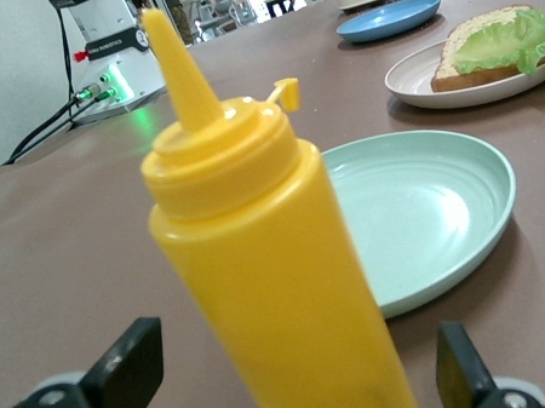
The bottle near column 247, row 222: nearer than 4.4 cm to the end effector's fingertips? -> no
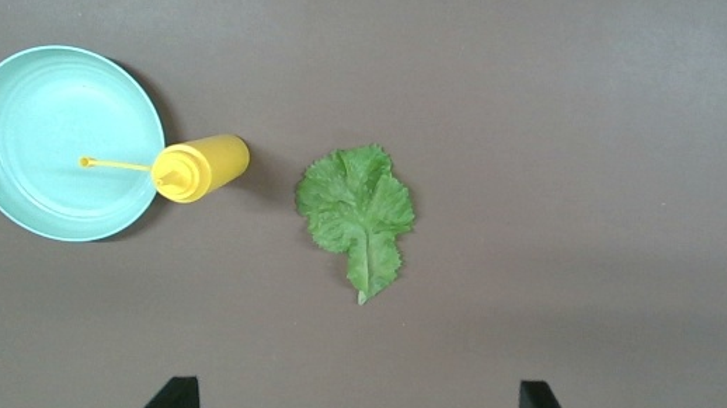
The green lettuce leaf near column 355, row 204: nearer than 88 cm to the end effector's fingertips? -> yes
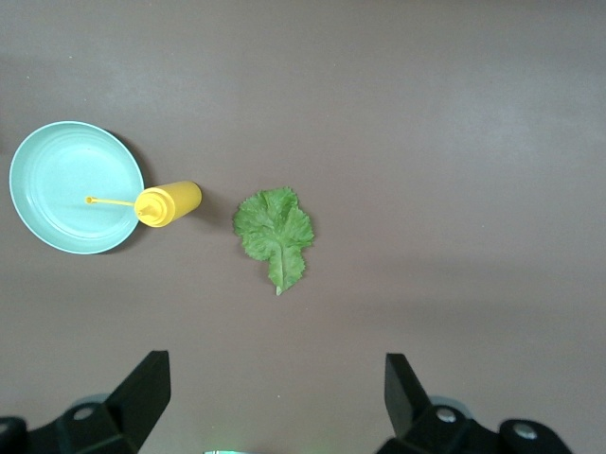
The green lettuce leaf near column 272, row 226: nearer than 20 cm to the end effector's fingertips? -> no
